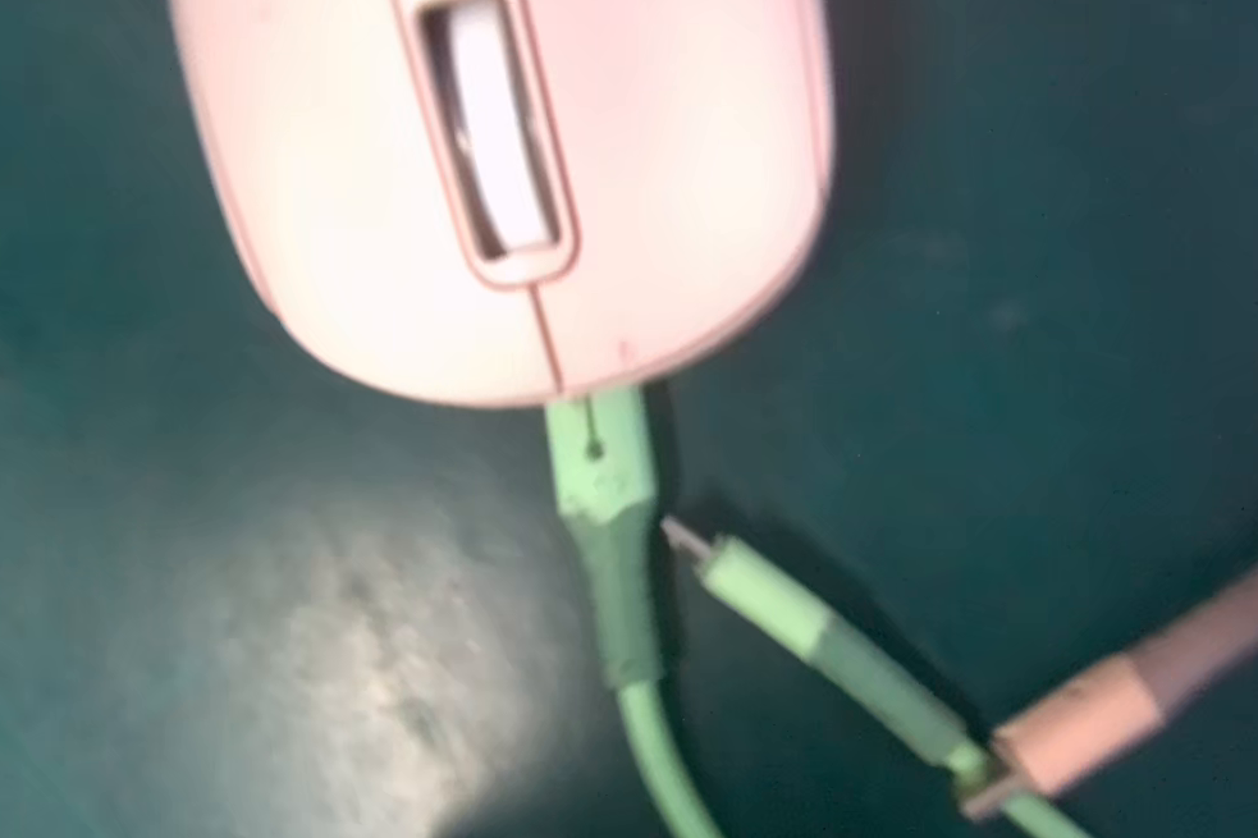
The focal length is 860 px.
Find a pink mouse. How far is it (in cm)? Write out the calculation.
Location: (498, 15)
Endpoints: (191, 92), (829, 92)
Apparent span = 829 - 191 = 638 px
Real span ~ 5.9 cm
Distance = focal length * real span / apparent span = 860 * 5.9 / 638 = 8.0 cm
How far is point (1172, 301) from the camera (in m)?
0.094
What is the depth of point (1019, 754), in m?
0.091
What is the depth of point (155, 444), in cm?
10.8
